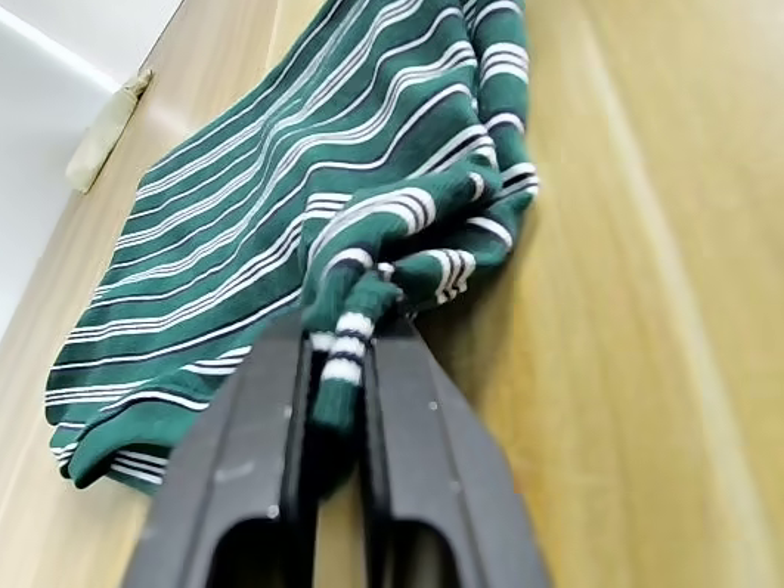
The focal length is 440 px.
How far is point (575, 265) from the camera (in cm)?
9.5
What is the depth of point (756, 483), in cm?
6.4
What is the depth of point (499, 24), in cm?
11.6
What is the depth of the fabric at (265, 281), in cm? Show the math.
Physical size ≈ 20.7 cm
Edge pixels: (80, 485), (522, 1)
Size in pixels = √((522 − 80)² + (485 − 1)²) = 655 px
Distance = focal length × physical size / size in pixels = 440 × 20.7 / 655 = 13.9 cm
